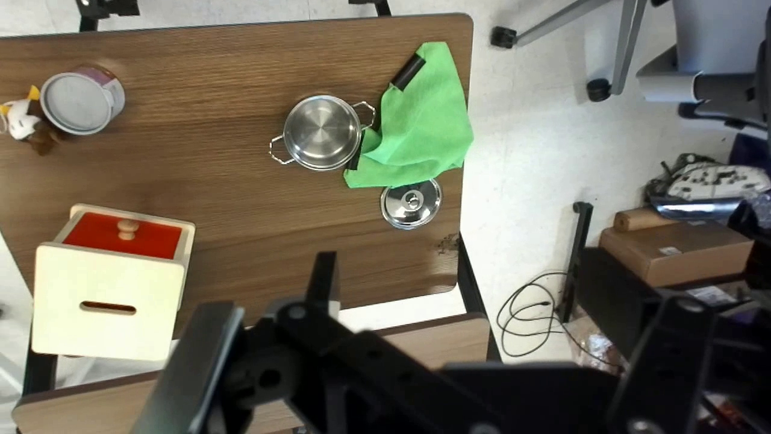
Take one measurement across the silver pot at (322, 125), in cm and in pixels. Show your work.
True span ≈ 10.0 cm
Edge pixels: (316, 170), (328, 95)
Apparent span = √((328 - 316)² + (170 - 95)²) = 76 px
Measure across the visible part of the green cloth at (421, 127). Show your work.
True span ≈ 13.4 cm
Edge pixels: (380, 106), (466, 150)
Apparent span = √((466 - 380)² + (150 - 106)²) = 97 px
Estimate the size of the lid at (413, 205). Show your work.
True span ≈ 9.4 cm
Edge pixels: (382, 212), (442, 200)
Apparent span = √((442 - 382)² + (212 - 200)²) = 61 px
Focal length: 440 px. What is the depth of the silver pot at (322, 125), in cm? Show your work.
Distance = focal length · true span / apparent span = 440 · 10.0 / 76 = 57.9 cm
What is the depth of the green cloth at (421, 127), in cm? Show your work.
Distance = focal length · true span / apparent span = 440 · 13.4 / 97 = 60.8 cm
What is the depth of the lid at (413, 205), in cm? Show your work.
Distance = focal length · true span / apparent span = 440 · 9.4 / 61 = 67.8 cm
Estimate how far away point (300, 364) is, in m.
0.111
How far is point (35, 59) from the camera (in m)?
0.488
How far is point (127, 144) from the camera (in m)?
0.551
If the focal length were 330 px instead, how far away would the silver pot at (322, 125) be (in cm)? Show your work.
Distance = focal length · true span / apparent span = 330 · 10.0 / 76 = 43.4 cm
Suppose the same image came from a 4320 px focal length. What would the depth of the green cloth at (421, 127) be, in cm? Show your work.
Distance = focal length · true span / apparent span = 4320 · 13.4 / 97 = 596.8 cm
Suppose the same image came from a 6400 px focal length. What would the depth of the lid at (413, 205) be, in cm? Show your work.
Distance = focal length · true span / apparent span = 6400 · 9.4 / 61 = 986.2 cm
